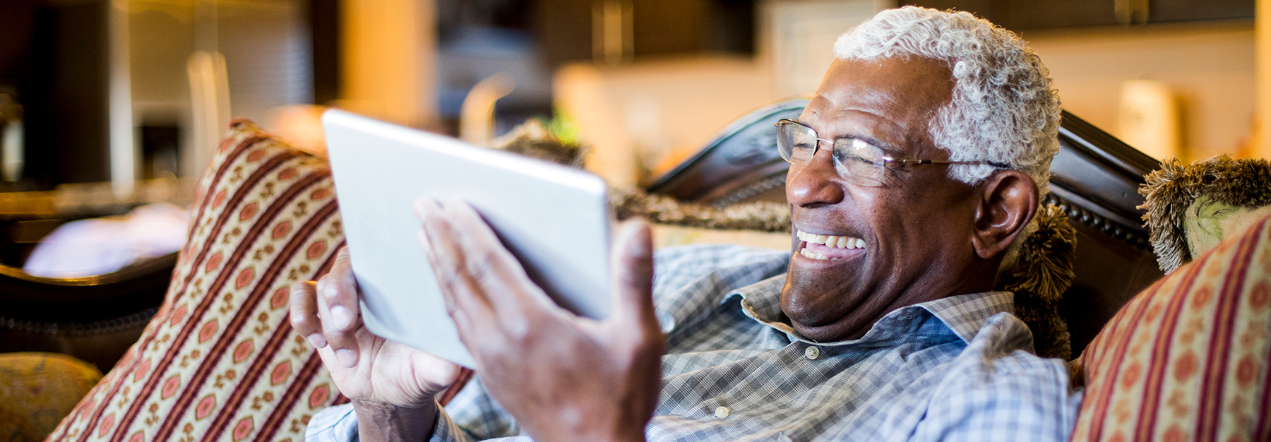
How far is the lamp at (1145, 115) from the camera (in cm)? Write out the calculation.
Edges: (1155, 80), (1155, 159)
True size ≈ 28.8 cm
Size in the image = 159 - 80 = 79 px
Focal length ≈ 870 px
Depth = focal length · true size / size in the image = 870 · 28.8 / 79 = 317.2 cm
